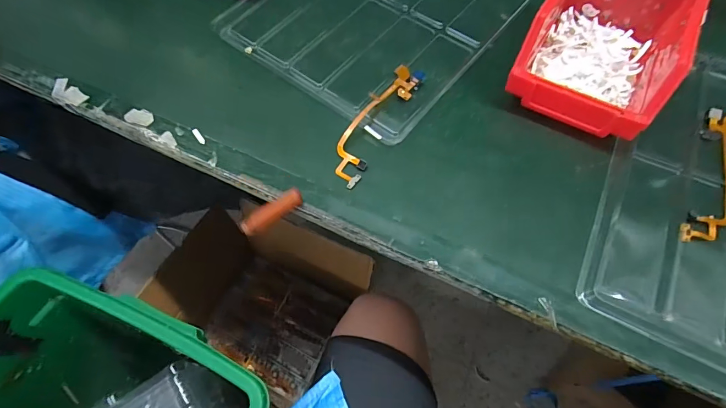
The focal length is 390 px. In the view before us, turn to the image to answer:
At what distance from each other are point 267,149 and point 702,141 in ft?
1.146

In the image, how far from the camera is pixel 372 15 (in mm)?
392

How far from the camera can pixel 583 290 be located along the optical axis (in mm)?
262

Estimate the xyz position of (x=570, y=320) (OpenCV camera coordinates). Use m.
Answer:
(0.133, 0.075, 0.253)

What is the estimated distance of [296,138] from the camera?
1.077 ft

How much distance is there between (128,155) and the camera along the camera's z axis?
594 millimetres

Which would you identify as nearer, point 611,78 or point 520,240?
point 520,240

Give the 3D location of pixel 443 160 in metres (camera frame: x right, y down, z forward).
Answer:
(0.064, -0.035, 0.311)

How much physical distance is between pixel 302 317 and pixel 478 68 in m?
0.663

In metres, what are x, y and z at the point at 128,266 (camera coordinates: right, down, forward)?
(-0.625, 0.168, 1.048)

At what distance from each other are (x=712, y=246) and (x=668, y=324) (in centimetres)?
7.4

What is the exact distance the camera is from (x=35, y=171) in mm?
512

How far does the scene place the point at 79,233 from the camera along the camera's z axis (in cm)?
56.5

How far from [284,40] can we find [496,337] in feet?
2.749

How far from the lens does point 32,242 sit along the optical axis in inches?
20.79

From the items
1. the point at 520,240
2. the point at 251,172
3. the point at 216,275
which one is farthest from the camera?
the point at 216,275

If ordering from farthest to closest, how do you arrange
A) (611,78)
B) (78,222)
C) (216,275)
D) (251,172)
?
(216,275) > (78,222) > (611,78) > (251,172)

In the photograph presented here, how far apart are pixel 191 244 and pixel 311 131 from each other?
1.657ft

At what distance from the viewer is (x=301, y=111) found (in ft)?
1.122

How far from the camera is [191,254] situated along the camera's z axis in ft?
2.420

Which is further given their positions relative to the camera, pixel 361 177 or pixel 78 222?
pixel 78 222

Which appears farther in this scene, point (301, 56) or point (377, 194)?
point (301, 56)

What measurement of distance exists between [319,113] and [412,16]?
0.485 feet
